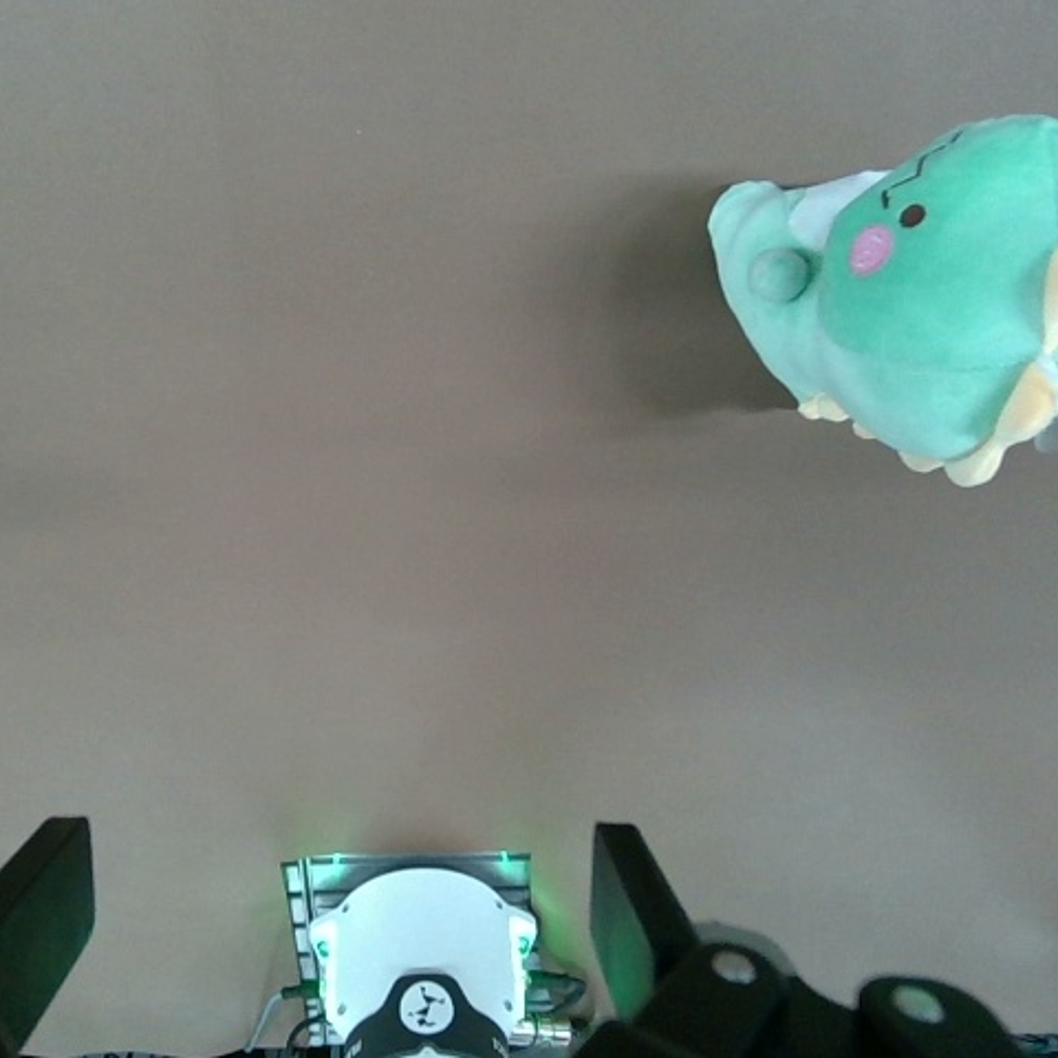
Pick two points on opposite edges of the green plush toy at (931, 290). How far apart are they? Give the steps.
Real size: about 12.4 cm
Endpoints: (899, 165), (981, 481)
Apparent size = sqrt((981 - 899)^2 + (481 - 165)^2) = 326 px
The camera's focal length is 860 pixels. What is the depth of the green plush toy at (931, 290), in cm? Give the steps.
Distance from the camera = focal length * real size / apparent size = 860 * 12.4 / 326 = 32.7 cm
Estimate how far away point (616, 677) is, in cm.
59.2
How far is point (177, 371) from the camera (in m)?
0.485
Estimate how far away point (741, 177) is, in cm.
43.5
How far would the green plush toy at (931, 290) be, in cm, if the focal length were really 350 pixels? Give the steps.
Distance from the camera = focal length * real size / apparent size = 350 * 12.4 / 326 = 13.3 cm
